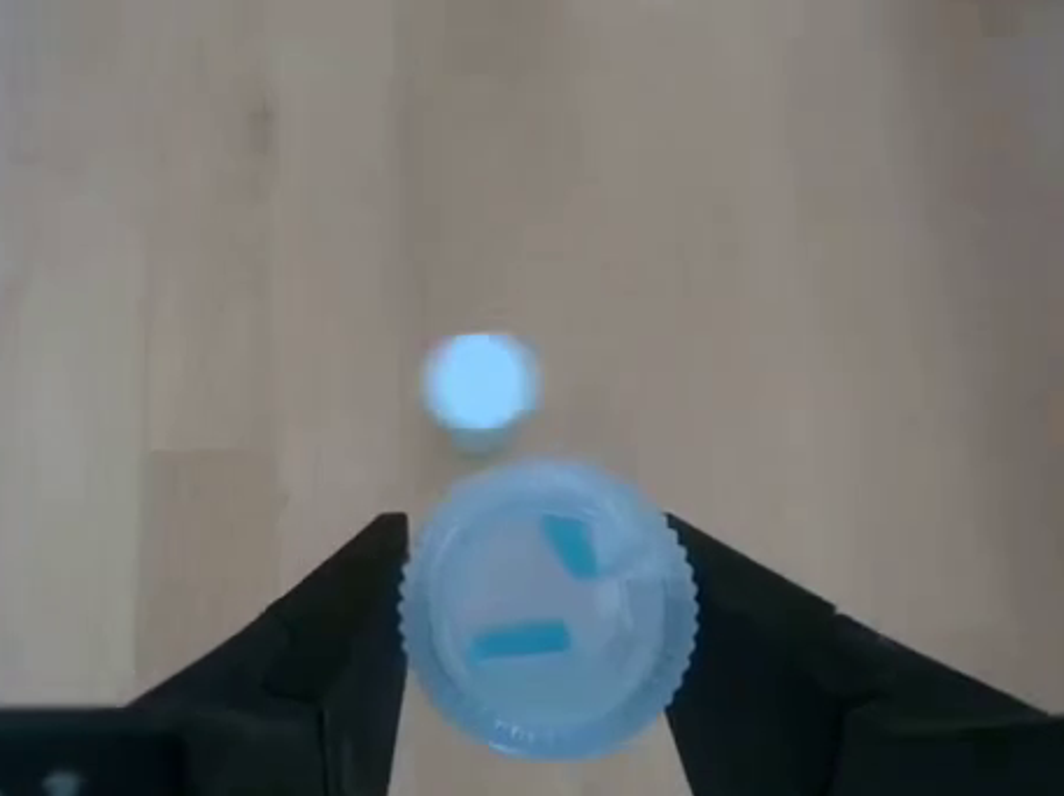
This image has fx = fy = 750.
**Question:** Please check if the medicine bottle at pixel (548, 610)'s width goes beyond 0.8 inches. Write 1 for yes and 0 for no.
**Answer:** 1

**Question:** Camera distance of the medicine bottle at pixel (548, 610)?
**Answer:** roughly 3.1 inches

